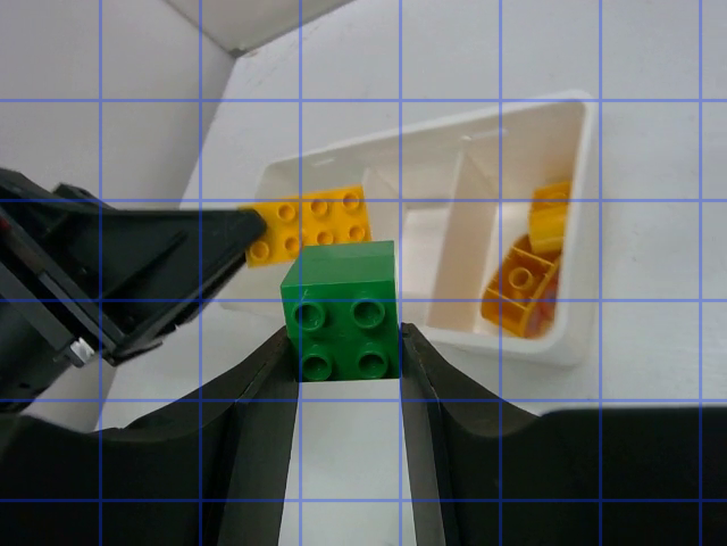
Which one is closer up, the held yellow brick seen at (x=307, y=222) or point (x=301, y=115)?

The held yellow brick seen at (x=307, y=222)

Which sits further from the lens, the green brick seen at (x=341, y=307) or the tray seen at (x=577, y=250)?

The tray

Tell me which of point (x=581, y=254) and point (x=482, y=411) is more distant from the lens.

Point (x=581, y=254)

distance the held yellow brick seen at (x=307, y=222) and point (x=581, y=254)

Approx. 13.7 cm

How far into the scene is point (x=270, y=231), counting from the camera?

Approx. 21.5 cm

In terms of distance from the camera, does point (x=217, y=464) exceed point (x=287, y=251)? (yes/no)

No

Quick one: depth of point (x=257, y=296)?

Approx. 40.9 cm

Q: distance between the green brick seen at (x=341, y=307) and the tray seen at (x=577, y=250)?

Approx. 14.5 cm

